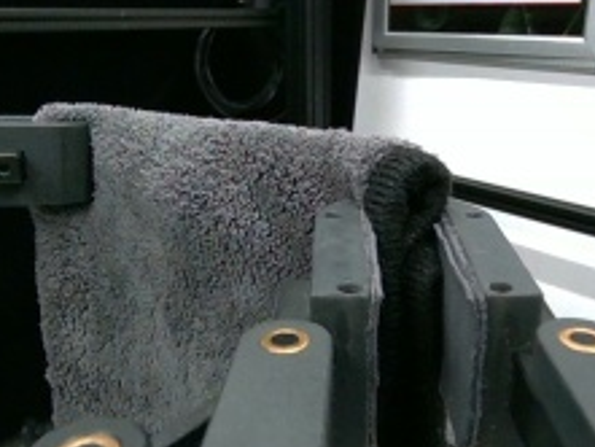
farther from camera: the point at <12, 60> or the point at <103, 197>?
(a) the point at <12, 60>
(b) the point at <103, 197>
(a)
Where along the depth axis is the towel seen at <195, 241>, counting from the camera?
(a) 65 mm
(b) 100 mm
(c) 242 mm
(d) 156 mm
(d)
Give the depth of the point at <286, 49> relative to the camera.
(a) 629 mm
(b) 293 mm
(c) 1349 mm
(c)
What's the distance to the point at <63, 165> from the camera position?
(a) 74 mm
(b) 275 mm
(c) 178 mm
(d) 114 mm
(c)
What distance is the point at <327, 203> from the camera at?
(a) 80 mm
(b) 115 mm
(b)
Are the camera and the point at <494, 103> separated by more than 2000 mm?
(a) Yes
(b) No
(b)
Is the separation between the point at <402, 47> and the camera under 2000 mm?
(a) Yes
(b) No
(a)
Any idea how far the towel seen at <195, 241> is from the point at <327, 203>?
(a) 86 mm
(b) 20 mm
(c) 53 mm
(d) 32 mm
(c)
